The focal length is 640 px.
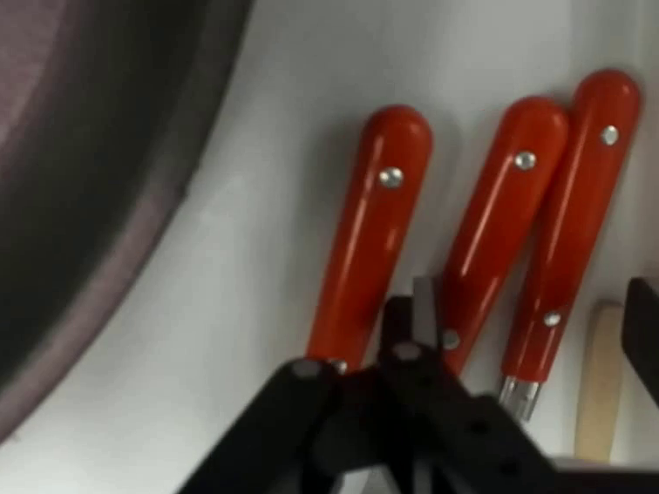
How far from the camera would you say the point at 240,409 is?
0.178 metres

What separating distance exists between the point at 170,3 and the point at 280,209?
0.178ft

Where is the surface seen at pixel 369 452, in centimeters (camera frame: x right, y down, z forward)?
(0.7, 3.7, 11.7)

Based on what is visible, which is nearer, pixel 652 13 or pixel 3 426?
pixel 3 426

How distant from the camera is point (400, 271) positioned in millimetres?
169

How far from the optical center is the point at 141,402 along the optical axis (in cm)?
17.6

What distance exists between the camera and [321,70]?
0.157 metres

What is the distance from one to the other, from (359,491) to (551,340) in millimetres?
69

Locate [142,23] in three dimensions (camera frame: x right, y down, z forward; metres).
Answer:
(-0.039, -0.048, 0.143)

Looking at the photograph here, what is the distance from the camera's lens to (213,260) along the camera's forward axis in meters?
0.168

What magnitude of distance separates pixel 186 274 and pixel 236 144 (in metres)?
0.036

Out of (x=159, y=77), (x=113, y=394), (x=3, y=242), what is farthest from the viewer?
(x=113, y=394)

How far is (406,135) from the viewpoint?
15.2cm

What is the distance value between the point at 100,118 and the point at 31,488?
10.1cm

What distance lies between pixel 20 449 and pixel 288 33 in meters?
0.126

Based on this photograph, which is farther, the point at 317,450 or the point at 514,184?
the point at 514,184

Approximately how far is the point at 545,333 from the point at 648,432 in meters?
0.043

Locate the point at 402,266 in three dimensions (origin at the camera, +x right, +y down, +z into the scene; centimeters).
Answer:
(1.9, 0.5, 16.9)

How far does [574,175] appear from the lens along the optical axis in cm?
15.6

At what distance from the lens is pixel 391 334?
0.482 ft

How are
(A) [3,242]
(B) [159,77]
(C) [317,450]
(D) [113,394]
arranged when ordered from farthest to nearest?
(D) [113,394] > (A) [3,242] > (B) [159,77] > (C) [317,450]

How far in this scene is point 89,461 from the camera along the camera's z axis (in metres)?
0.179

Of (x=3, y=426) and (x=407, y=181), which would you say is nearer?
(x=3, y=426)
